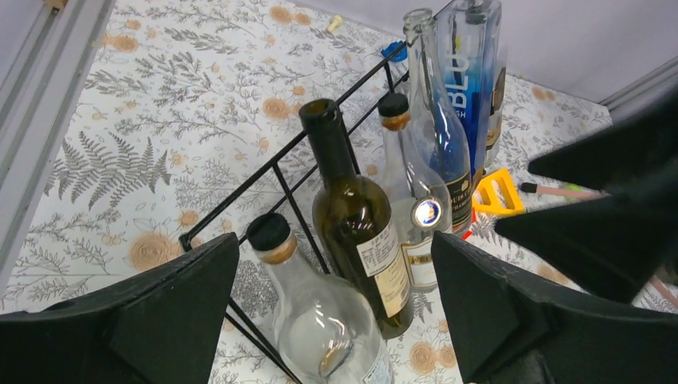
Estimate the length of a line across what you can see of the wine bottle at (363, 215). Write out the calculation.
Actual size ≈ 6.9 cm
Edge pixels: (317, 231), (390, 206)
Size in the image = sqrt((390 - 317)^2 + (231 - 206)^2) = 77 px
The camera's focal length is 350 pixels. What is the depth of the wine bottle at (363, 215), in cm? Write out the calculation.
Distance from the camera = focal length * actual size / size in the image = 350 * 6.9 / 77 = 31.4 cm
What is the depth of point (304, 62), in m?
0.581
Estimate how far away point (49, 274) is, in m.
0.348
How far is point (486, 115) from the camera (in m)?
0.479
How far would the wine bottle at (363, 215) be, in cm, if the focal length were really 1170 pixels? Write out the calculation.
Distance from the camera = focal length * actual size / size in the image = 1170 * 6.9 / 77 = 104.8 cm
